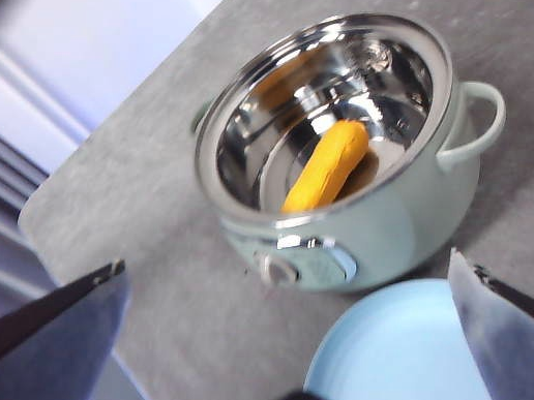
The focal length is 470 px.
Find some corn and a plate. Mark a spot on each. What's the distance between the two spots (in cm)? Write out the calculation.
Corn: pixel (342, 148), depth ≈ 43.0 cm
Plate: pixel (394, 367), depth ≈ 37.1 cm
Difference in the image plane ≈ 18.2 cm
Depth difference = 43.0 - 37.1 = 5.9 cm
Straight-line distance = √(difference in the image plane² + depth difference²) = √(18.2² + 5.9²) = 19.1 cm
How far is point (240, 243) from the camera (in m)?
0.387
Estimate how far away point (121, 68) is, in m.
1.401
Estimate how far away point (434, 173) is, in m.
0.339
